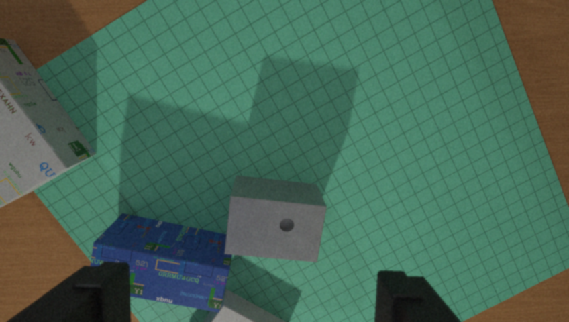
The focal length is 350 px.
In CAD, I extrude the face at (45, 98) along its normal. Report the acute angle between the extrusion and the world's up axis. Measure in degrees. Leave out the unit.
90
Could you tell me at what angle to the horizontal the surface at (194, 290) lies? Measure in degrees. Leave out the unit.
0
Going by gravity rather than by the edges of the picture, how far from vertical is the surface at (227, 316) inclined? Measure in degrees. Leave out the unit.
90
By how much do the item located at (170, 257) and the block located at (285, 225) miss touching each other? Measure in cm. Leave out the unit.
1.0
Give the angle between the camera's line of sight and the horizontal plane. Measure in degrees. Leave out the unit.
75
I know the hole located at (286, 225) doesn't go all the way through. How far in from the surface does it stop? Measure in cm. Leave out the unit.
0.7
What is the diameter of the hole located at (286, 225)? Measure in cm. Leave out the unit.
1.1
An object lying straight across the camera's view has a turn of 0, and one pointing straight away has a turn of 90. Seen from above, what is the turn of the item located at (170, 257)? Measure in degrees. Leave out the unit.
14
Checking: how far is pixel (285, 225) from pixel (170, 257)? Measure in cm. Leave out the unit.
9.2
